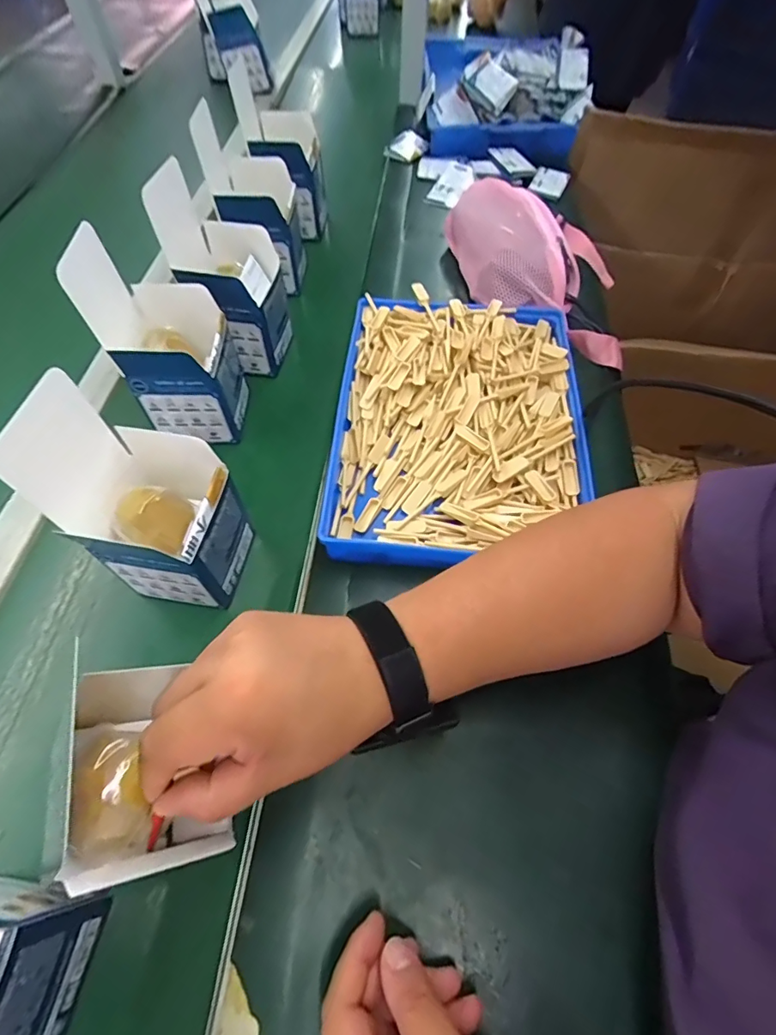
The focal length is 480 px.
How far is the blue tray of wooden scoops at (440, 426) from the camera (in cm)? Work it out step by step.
Edges: (418, 285), (418, 565)
Physical size ≈ 28.5 cm
Size in pixels = 565 - 285 = 280 px
Distance from the camera = focal length × physical size / size in pixels = 480 × 28.5 / 280 = 48.9 cm
